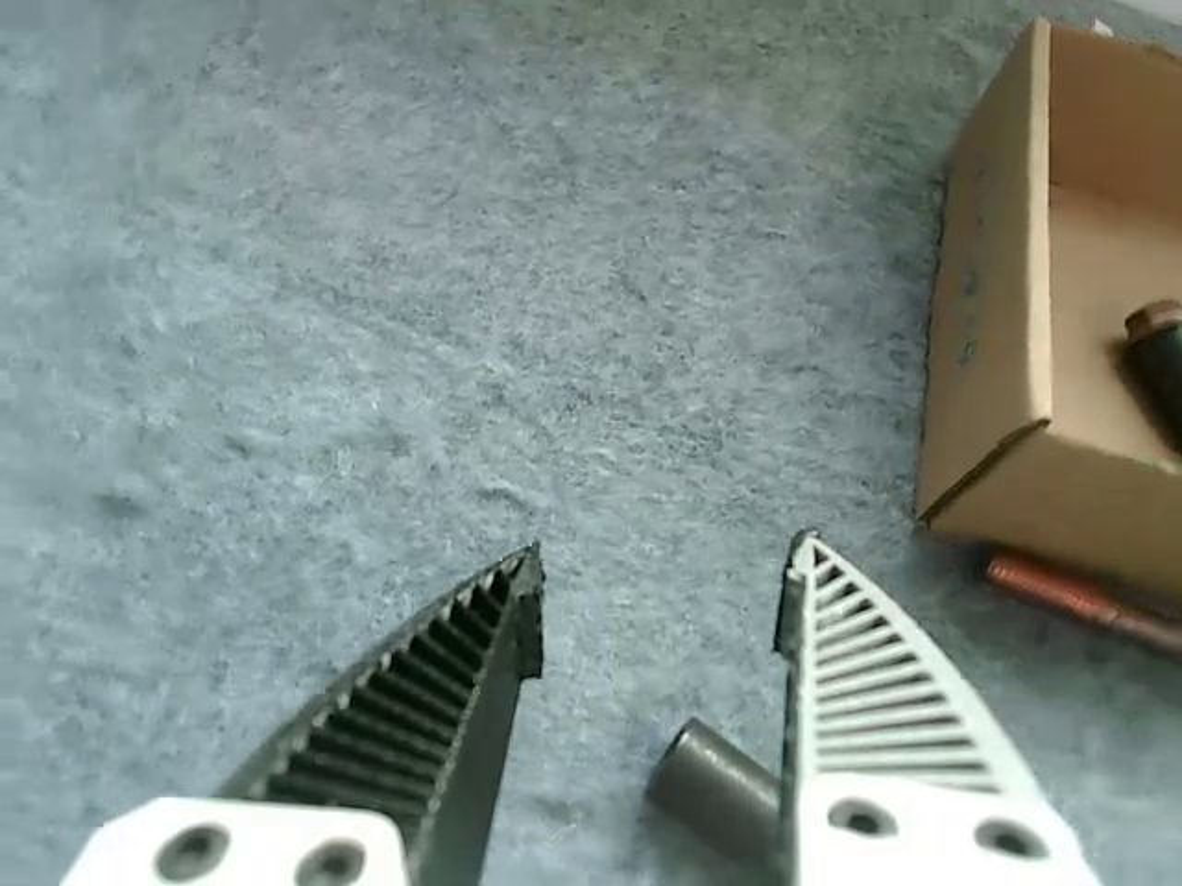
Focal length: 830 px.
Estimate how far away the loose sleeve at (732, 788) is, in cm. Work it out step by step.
Physical span ~ 1.7 cm
Edges: (700, 833), (753, 759)
Span in the image = sqrt((753 - 700)**2 + (833 - 759)**2) = 91 px
Distance from the camera = focal length * physical span / span in the image = 830 * 1.7 / 91 = 15.5 cm
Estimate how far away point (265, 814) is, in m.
0.076
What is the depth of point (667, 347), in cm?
22.9
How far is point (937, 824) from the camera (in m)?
0.078
